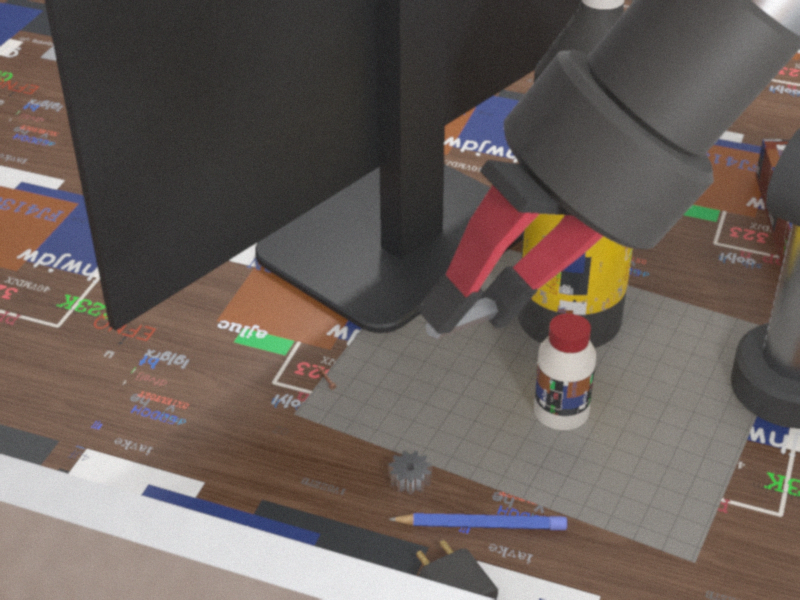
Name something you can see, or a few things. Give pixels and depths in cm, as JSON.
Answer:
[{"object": "bottle", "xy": [565, 373], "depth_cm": 98.3}, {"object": "monitor", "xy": [284, 136], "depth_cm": 101.3}]

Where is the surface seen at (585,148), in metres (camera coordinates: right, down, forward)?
(0.069, -0.056, 0.493)

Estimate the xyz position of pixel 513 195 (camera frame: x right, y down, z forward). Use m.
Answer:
(0.042, -0.038, 0.487)

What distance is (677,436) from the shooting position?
1.016 m

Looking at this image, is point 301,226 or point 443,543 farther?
point 301,226

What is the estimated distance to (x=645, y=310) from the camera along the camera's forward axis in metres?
1.127

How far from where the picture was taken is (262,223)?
3.412ft

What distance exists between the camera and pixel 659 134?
19.53 inches

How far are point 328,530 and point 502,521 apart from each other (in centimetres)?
12.4

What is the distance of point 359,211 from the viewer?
47.96 inches

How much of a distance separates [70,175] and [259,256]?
0.238 metres

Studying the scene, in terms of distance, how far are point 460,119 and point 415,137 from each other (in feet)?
0.868

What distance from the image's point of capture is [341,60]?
1023 millimetres

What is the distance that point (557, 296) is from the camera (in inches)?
41.56

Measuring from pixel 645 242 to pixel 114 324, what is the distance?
21.33 inches

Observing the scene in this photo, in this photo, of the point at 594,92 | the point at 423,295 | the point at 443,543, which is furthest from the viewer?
the point at 423,295

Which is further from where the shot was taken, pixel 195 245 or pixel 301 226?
pixel 301 226

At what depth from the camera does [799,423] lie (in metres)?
1.012
